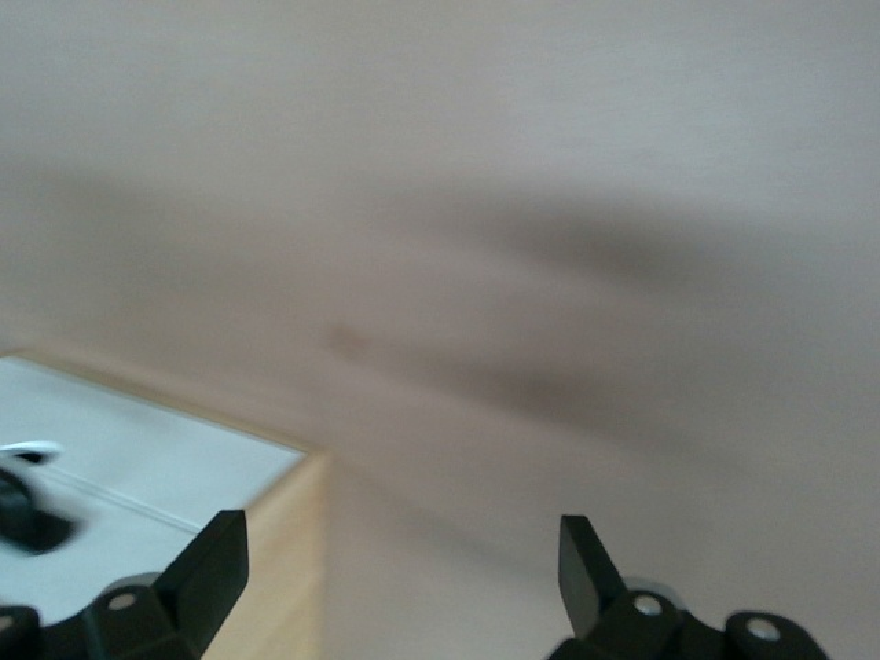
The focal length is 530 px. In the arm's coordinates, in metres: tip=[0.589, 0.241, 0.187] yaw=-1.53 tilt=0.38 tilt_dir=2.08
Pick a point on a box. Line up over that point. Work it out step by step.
Box: pixel (297, 550)
Spot straight below the gripper: (522, 348)
Gap right in the picture ~ -0.162 m
Gap up in the picture ~ -0.170 m
Picture right, in the arm's axes = (cos(yaw), sin(yaw)) = (cos(-1.53), sin(-1.53)) = (0.041, -0.999)
Picture up, in the arm's axes = (-sin(yaw), cos(yaw)) = (0.999, 0.041)
Move = gap right * picture right + gap up * picture up = -0.162 * (0.041, -0.999) + (-0.170) * (0.999, 0.041) = (-0.176, 0.155) m
New position = tip + move = (0.589, 0.241) + (-0.176, 0.155) = (0.413, 0.396) m
Length of the move = sqrt((-0.176)**2 + 0.155**2) = 0.235 m
Already lined up (within 0.02 m)? 0.235 >= 0.02, so no
